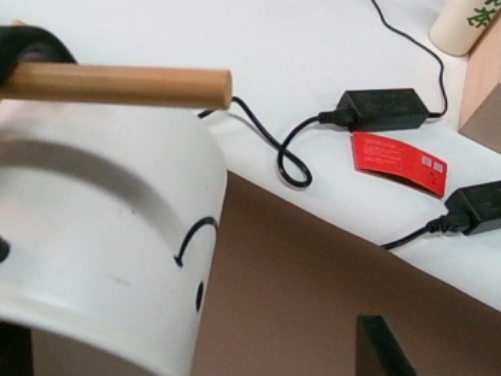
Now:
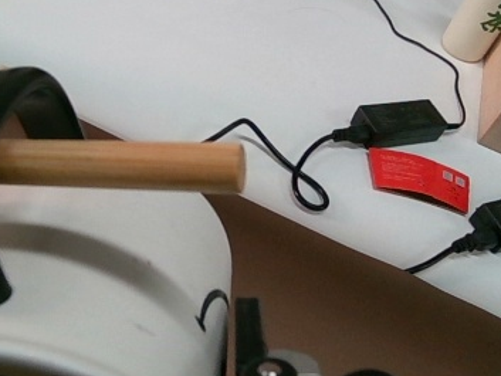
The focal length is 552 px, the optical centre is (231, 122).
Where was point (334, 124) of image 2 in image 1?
[320, 107]
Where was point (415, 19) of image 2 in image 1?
[404, 11]
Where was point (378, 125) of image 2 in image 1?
[362, 110]
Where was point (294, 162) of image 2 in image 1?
[280, 141]
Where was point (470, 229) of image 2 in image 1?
[444, 211]
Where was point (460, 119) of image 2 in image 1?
[442, 109]
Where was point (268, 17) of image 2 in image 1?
[263, 3]
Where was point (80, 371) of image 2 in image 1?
moved
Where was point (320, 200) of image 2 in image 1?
[303, 178]
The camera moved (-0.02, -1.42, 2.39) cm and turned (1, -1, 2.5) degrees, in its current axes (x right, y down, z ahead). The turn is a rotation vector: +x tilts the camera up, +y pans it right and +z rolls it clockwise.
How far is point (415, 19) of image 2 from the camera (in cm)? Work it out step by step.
In image 1: (404, 11)
Lens distortion: small
Corrected for the turn = (404, 11) rotated by (-1, 1, -2.5) degrees = (409, 13)
Parallax in x = 409 - 415 = -6 px, too small to triangulate
Estimated depth ≈ 87.7 cm
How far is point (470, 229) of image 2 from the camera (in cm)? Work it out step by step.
In image 1: (444, 211)
Lens distortion: small
Corrected for the turn = (444, 211) rotated by (-1, 1, -2.5) degrees = (460, 212)
Parallax in y = 212 - 229 = -17 px
Pixels from centre = 212 - 122 = 90 px
Depth = (focal length * move down - pixels from centre * move ahead) / parallax = (552 * (-1.42) - 90 * 2.39) / (-17) = (-783.84 - 215.1) / (-17) = -998.94 / (-17) = 58.8 cm
